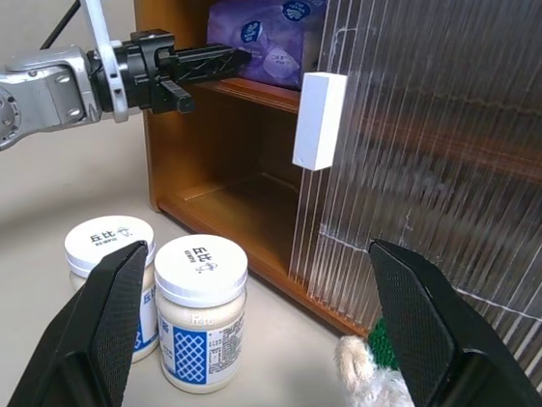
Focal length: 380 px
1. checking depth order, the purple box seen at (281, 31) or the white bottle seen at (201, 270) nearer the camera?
The white bottle is nearer.
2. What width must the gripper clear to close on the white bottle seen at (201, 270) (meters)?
Best guess: 0.05 m.
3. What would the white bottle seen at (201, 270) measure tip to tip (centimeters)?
Looks like 10 cm.
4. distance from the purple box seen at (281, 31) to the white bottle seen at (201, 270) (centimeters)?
Best guess: 20 cm.
